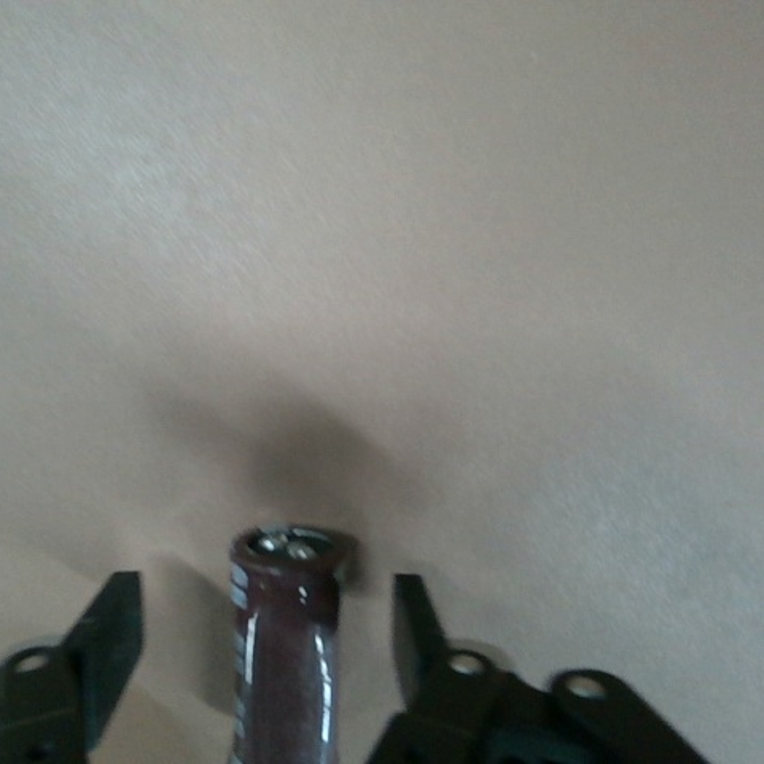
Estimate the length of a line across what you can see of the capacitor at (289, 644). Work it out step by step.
True size ≈ 2.4 cm
Edges: (236, 644), (338, 644)
Apparent size = 338 - 236 = 102 px
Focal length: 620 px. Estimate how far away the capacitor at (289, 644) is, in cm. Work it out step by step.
Distance = focal length * true size / apparent size = 620 * 2.4 / 102 = 14.6 cm
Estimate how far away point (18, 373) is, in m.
0.17
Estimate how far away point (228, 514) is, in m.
0.17
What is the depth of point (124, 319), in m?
0.16
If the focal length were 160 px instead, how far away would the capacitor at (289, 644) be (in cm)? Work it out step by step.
Distance = focal length * true size / apparent size = 160 * 2.4 / 102 = 3.8 cm
